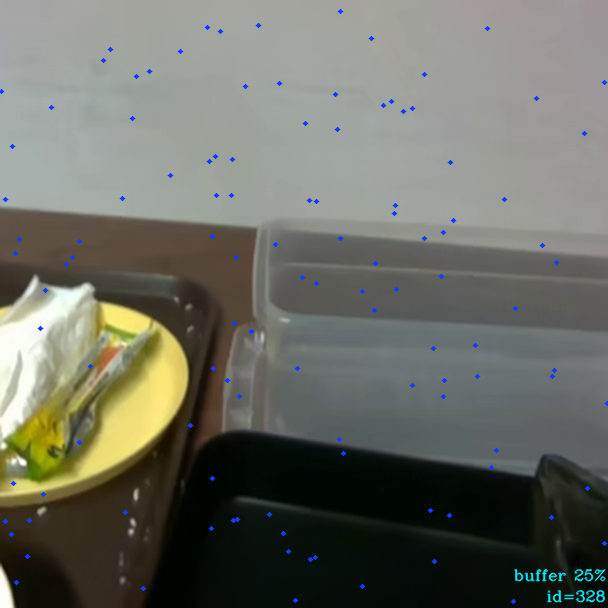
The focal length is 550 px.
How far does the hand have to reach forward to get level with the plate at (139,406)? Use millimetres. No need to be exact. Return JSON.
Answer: {"estimate_mm": 216}
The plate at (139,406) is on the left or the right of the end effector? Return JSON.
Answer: {"estimate": "left"}
